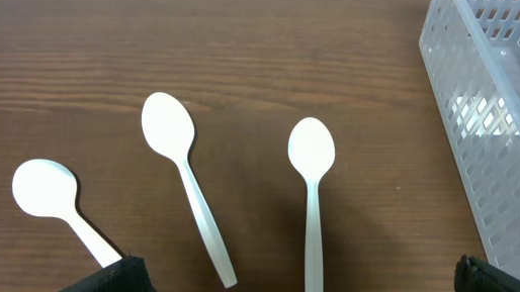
How far ahead along the tool axis is the white basket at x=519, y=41 from the TCP (inches)? Leave out the unit.
11.5

Robot, is the white utensil at x=168, y=126 under 6 inches from your finger tips?
no

how far is the hand from the white spoon at x=45, y=184 at the finger tips
Report lengths in inches. Leave out the unit.
9.1

I'm aiming for the white basket: left or right from here?
right

